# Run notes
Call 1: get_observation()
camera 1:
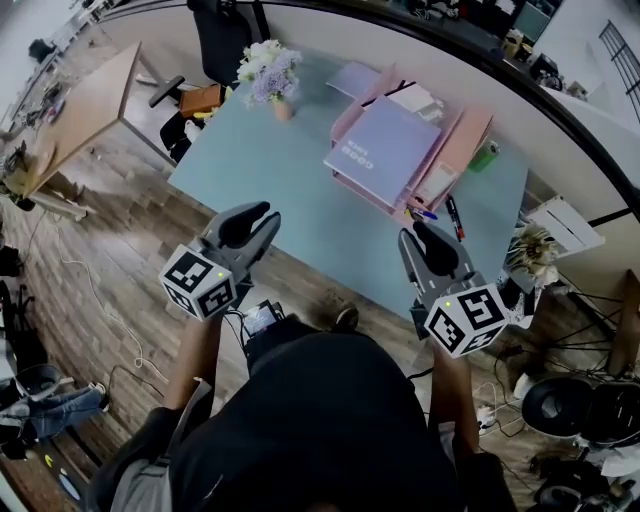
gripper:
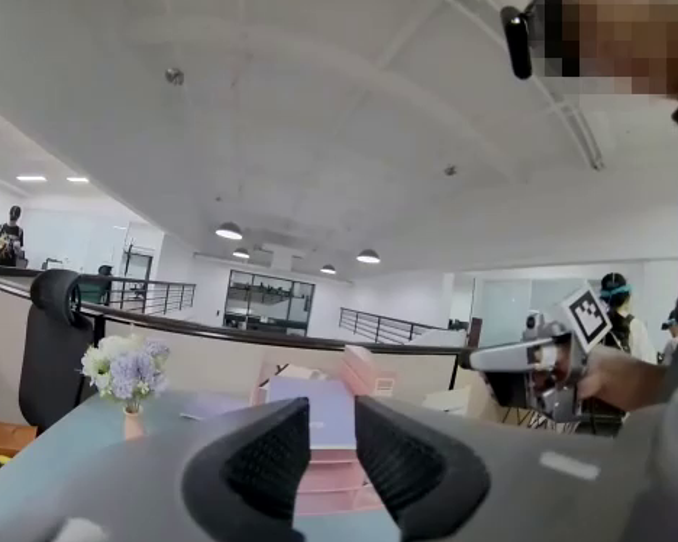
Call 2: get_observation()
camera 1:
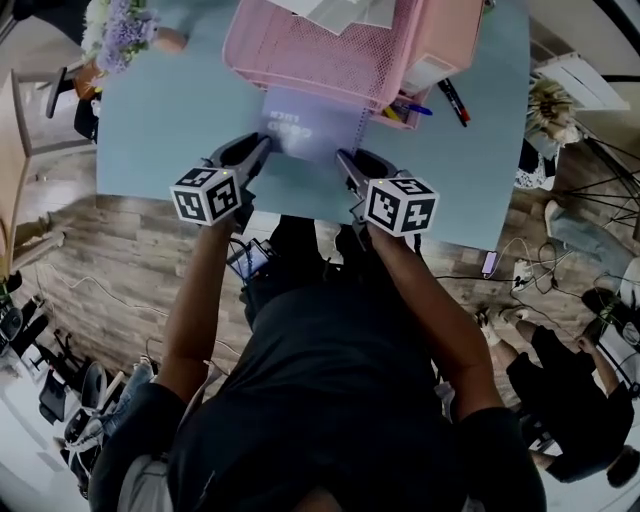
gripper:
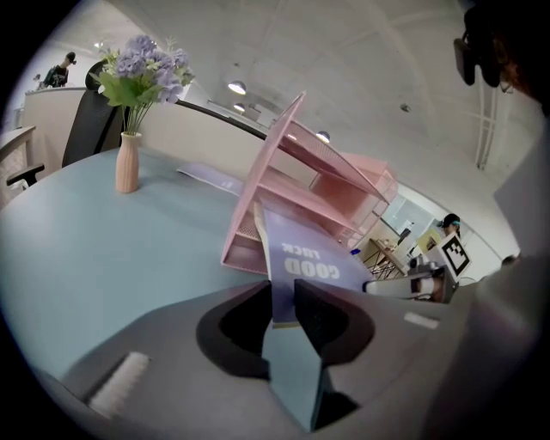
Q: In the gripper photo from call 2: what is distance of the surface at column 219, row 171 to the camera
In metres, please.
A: 0.57 m
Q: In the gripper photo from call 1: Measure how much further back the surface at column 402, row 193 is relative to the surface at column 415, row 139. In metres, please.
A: 1.24 m
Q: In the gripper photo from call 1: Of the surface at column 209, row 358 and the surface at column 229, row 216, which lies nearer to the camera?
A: The surface at column 209, row 358
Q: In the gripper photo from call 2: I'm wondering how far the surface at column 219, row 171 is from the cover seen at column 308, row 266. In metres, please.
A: 0.60 m
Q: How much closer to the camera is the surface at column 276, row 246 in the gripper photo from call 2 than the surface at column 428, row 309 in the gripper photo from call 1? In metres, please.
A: 4.73 m
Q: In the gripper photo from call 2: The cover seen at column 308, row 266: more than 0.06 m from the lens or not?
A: Yes
